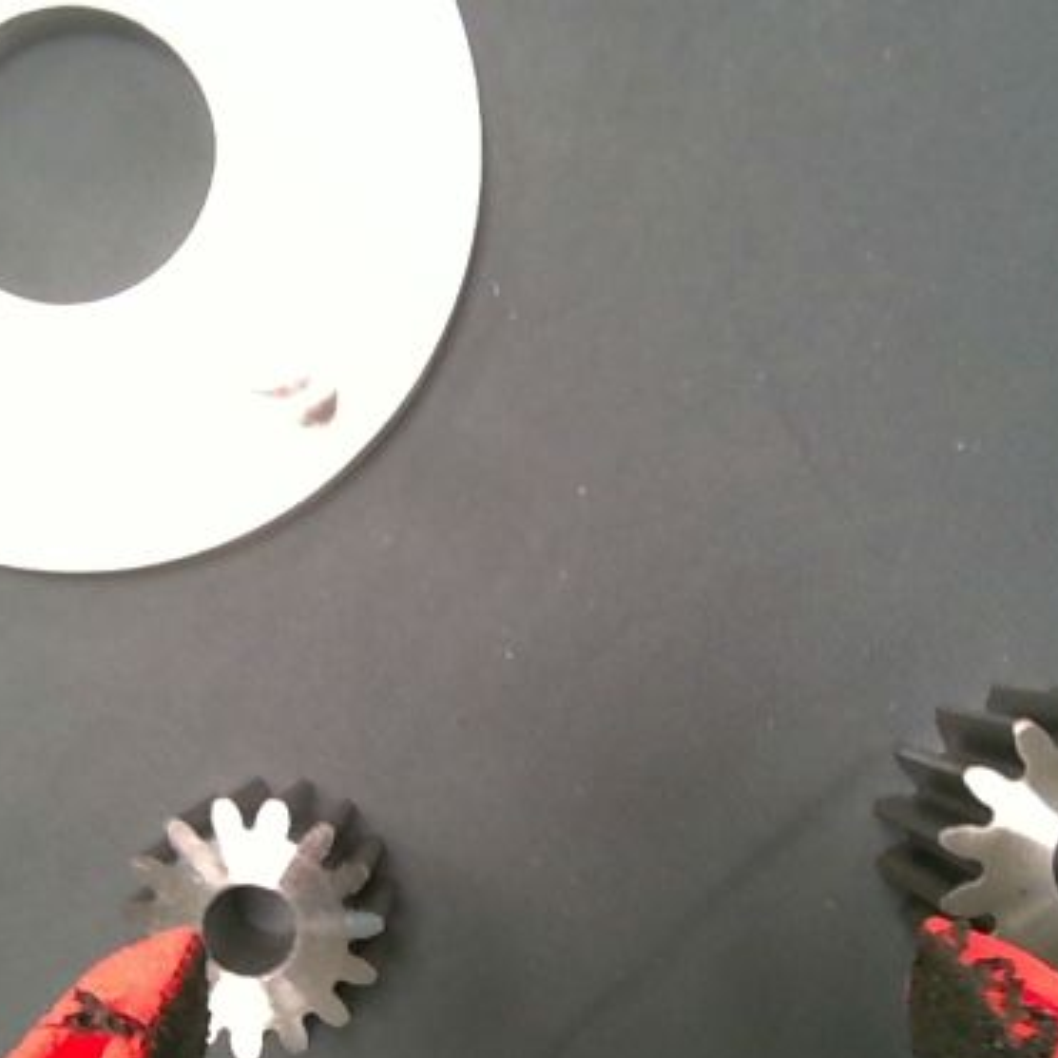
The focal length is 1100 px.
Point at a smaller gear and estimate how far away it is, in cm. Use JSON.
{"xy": [263, 885], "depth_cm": 17.5}
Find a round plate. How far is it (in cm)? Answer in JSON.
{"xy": [129, 429], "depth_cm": 18.6}
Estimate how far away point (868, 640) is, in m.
0.191
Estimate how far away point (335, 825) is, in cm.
18.9
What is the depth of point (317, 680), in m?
0.193
